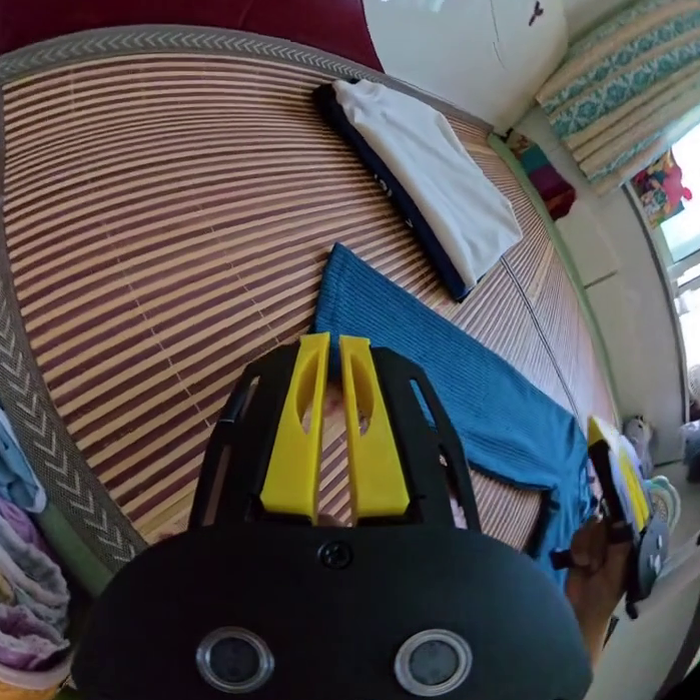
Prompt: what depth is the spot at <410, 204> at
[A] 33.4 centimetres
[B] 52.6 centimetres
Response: [A]

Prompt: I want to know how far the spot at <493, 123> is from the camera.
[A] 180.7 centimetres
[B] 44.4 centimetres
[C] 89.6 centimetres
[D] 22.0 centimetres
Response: [C]

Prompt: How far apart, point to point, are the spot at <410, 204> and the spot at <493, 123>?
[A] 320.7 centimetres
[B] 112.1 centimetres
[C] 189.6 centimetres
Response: [B]

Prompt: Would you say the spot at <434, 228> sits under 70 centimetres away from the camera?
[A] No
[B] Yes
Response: [B]

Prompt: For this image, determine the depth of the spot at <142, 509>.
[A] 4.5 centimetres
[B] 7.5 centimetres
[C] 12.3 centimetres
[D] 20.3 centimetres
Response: [C]

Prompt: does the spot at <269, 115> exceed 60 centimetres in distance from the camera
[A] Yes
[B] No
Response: [B]

